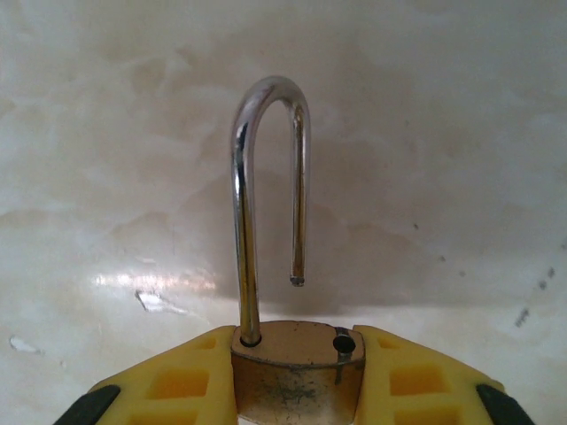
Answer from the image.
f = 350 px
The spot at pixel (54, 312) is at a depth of 0.113 meters.
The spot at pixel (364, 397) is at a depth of 0.062 meters.
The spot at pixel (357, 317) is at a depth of 0.108 meters.
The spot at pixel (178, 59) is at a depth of 0.087 meters.
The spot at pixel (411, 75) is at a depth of 0.085 meters.
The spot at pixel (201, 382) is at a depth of 0.067 meters.
